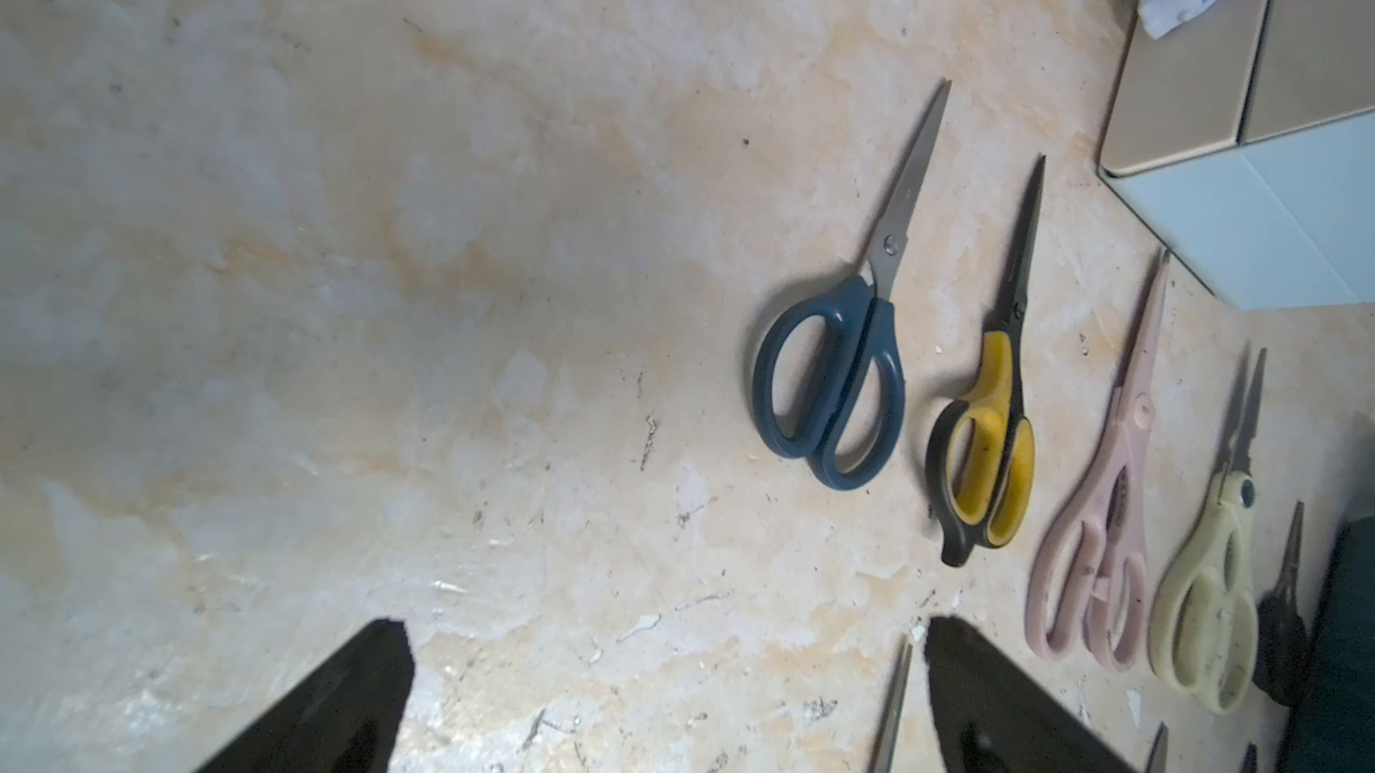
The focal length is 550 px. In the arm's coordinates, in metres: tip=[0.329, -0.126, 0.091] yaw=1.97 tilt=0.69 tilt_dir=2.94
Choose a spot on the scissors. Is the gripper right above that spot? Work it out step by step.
Scissors: at (857, 304)
Where the gripper would land: (574, 532)
Offset right in the image: about 0.100 m
Offset up in the image: about 0.069 m
Image right, in the arm's axes = (cos(yaw), sin(yaw)) = (cos(1.97), sin(1.97)) = (-0.389, 0.921)
Image up, in the arm's axes = (-sin(yaw), cos(yaw)) = (-0.921, -0.389)
Move = offset right * image right + offset up * image up = 0.100 * (-0.389, 0.921) + 0.069 * (-0.921, -0.389) = (-0.102, 0.065) m
Goal = tip + move = (0.329, -0.126) + (-0.102, 0.065) = (0.227, -0.061) m
Length of the move = sqrt((-0.102)^2 + 0.065^2) = 0.121 m
Lined up (within 0.02 m)? 0.121 >= 0.02, so no
